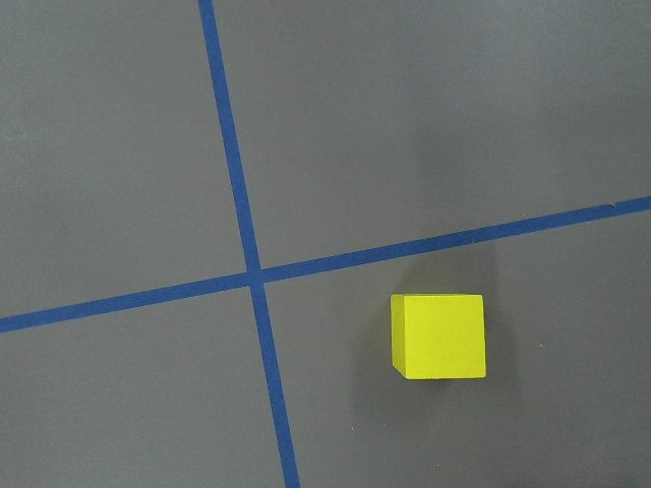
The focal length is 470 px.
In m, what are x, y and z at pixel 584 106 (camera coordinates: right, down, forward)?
(0.192, -0.104, 0.350)

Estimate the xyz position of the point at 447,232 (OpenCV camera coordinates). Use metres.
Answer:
(0.088, -0.010, 0.342)

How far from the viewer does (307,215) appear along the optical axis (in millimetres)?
339

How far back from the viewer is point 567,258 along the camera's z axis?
13.55 inches

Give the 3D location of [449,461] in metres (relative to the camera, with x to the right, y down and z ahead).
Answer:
(0.088, 0.153, 0.334)

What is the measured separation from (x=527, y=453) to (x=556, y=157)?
8.51 inches

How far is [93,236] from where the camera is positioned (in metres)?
0.332

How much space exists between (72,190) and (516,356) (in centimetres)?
33.7

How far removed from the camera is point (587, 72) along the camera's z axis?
0.352 m

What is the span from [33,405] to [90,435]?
45 mm

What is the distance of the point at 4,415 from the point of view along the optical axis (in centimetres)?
32.4

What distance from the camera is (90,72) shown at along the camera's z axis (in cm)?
33.8

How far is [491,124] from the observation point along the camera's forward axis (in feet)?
1.138

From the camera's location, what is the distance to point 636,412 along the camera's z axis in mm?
341

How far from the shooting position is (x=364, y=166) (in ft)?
1.121

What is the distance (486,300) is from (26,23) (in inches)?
15.23

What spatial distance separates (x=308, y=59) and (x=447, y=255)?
175 millimetres

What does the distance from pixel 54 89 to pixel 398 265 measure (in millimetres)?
276
